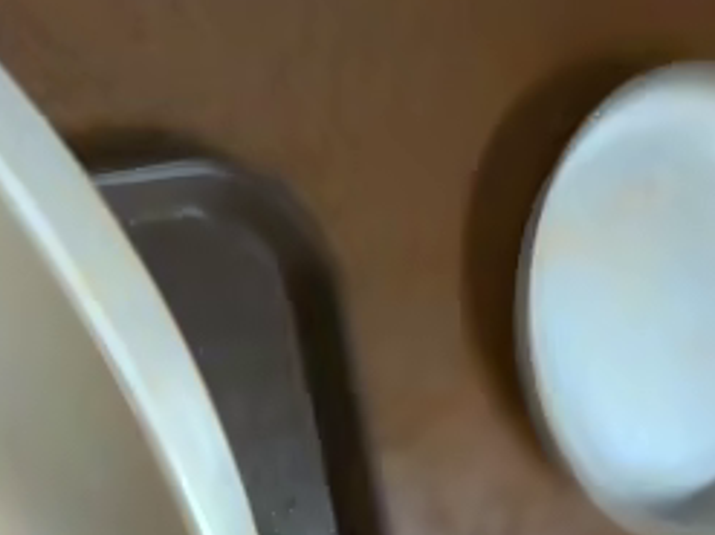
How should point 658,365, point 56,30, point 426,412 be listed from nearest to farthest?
point 56,30
point 426,412
point 658,365

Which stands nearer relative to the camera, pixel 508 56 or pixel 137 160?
pixel 137 160

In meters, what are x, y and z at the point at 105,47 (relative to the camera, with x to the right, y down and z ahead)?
(-0.081, -0.070, 0.301)

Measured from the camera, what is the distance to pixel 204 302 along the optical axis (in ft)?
1.01

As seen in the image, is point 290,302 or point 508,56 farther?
point 508,56

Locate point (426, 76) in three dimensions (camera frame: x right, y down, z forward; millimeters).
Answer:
(25, -71, 363)

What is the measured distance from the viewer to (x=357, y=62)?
1.145 ft

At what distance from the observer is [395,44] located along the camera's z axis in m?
0.36

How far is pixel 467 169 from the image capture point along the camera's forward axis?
0.37 metres

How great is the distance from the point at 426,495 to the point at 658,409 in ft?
0.37

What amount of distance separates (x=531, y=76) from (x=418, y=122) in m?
0.06

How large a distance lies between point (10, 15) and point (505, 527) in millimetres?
252

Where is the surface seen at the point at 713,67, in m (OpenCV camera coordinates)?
(0.146, -0.082, 0.415)

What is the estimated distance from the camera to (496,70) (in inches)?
14.98

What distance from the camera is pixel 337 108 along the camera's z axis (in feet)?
1.12

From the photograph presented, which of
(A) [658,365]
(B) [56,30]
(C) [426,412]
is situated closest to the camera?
(B) [56,30]

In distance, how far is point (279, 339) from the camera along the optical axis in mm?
318

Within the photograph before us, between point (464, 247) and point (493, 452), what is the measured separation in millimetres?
79

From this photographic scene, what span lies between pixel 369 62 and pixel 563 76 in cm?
9.1

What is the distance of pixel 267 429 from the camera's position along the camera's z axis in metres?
0.31

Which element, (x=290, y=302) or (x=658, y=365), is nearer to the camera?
(x=290, y=302)

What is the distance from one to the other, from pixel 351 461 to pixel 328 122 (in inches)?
4.71

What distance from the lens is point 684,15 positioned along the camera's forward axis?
438 mm
